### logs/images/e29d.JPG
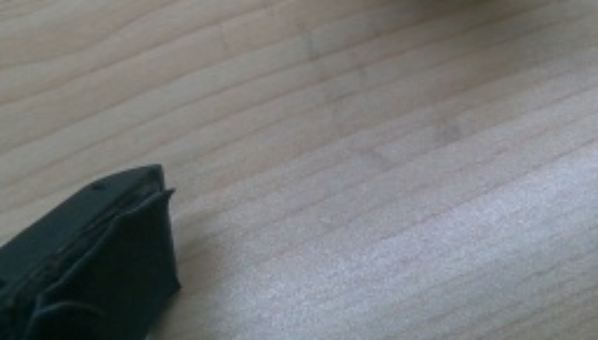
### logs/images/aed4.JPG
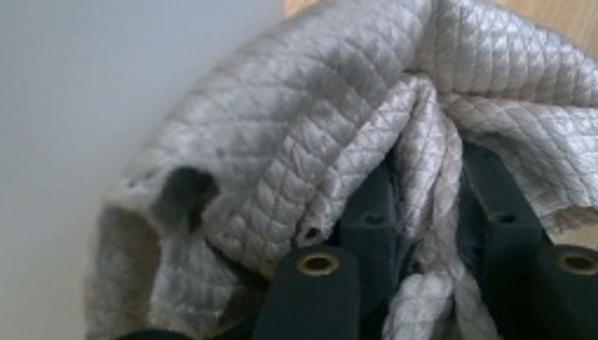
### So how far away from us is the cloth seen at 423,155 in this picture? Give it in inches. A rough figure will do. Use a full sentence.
Along the camera's viewing axis, the cloth seen at 423,155 is 3 inches out.

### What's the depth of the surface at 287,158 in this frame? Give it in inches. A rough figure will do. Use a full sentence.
The surface at 287,158 appears at a camera distance of 3 inches.

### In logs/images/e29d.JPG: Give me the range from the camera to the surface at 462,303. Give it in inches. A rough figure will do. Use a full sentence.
The distance between the camera and the surface at 462,303 comes out to 4 inches.

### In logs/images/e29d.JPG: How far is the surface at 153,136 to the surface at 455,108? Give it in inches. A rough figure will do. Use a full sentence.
Going straight from the surface at 153,136 to the surface at 455,108 covers 3 inches.

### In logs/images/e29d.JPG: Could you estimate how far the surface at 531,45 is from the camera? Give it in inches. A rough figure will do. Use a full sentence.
From the lens, the surface at 531,45 is about 5 inches away.

